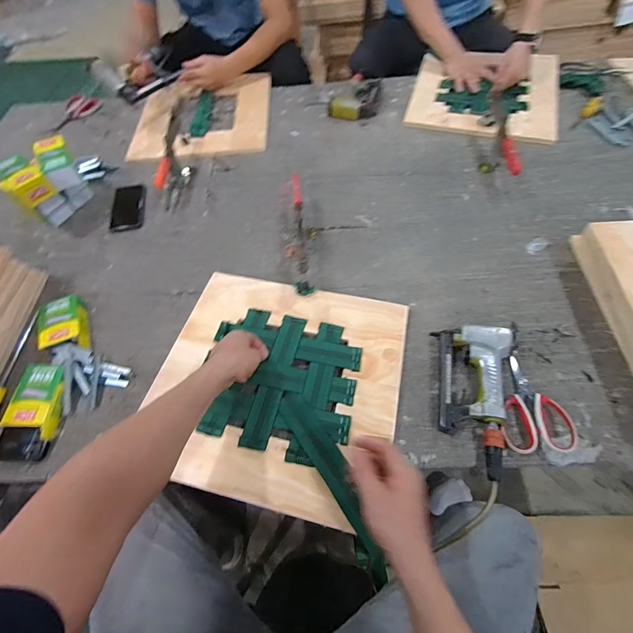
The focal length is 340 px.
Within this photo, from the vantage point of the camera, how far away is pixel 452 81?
1.082 metres

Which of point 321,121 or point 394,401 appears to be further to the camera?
point 321,121

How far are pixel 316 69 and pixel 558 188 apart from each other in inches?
64.38

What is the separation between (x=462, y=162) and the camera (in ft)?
2.969

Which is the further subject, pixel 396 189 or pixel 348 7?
pixel 348 7

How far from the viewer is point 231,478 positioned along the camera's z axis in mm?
522

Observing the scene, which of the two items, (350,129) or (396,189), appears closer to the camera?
(396,189)

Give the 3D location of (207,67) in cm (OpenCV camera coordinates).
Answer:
(-34.6, -78.6, 111.4)

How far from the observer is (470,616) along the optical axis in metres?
0.424

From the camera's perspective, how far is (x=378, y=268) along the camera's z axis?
29.25 inches

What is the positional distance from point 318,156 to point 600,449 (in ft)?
2.923

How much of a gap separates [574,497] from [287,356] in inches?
36.97

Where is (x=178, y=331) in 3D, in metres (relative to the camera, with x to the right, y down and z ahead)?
(-0.275, 0.032, 0.681)

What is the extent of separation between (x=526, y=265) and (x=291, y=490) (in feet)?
2.078

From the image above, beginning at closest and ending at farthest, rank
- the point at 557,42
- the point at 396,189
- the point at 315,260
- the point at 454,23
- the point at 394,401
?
the point at 394,401 → the point at 315,260 → the point at 396,189 → the point at 454,23 → the point at 557,42

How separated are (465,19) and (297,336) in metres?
1.382

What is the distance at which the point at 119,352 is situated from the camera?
67.4cm

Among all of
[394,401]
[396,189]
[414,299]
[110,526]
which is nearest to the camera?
[110,526]

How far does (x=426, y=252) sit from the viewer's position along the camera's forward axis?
0.754 metres

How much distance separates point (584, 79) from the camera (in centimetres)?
104.2

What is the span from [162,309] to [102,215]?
36.2 centimetres

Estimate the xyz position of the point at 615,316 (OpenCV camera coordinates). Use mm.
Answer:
(524, 2, 604)

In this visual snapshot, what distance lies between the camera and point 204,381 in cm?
47.2
